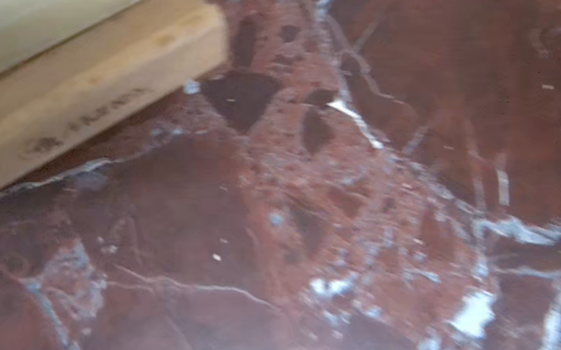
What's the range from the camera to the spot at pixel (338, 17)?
I'd say 19.7 cm.
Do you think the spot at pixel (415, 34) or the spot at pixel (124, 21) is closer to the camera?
Going with the spot at pixel (124, 21).
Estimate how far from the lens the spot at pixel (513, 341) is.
Close to 22.9 cm.
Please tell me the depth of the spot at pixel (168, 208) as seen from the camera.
About 17.3 cm from the camera.
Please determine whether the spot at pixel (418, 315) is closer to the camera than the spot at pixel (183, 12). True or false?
False.
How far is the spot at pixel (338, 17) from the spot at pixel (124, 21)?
Approximately 10.6 cm.
